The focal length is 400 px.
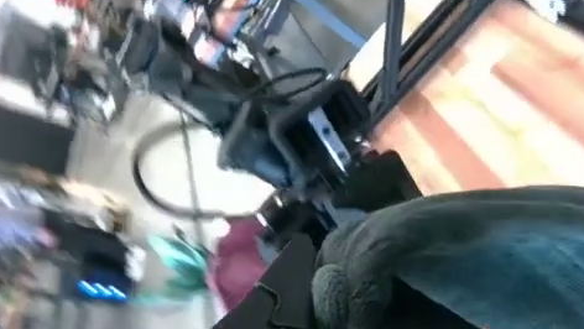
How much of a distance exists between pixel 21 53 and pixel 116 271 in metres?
3.476

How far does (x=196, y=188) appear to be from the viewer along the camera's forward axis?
3.451m

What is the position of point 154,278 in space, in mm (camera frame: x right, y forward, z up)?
(-1227, 3502, -1018)

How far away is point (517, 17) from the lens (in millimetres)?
606

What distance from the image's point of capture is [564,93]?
508mm

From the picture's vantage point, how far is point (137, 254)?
3.914 metres

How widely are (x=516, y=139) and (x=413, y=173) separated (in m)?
0.159

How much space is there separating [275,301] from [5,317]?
160.08 inches

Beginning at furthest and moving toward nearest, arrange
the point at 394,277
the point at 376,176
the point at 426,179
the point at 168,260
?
the point at 168,260
the point at 426,179
the point at 376,176
the point at 394,277

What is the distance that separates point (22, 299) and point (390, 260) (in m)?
4.088

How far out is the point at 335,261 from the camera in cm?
8.3

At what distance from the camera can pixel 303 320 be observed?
62mm

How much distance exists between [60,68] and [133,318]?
12.692 ft

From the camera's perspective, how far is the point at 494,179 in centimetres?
53.5

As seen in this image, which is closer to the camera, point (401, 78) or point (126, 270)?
point (401, 78)

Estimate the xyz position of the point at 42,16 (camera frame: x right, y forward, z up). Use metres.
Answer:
(-3.302, 5.402, 1.952)

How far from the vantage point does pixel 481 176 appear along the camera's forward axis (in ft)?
1.806

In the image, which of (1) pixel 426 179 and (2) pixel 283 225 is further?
(1) pixel 426 179

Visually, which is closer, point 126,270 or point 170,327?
point 170,327

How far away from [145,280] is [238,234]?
3363mm

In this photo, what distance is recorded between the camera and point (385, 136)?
0.724 meters

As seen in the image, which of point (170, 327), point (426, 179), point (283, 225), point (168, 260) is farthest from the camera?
point (170, 327)

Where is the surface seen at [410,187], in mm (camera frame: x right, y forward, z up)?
(79, 266, -15)
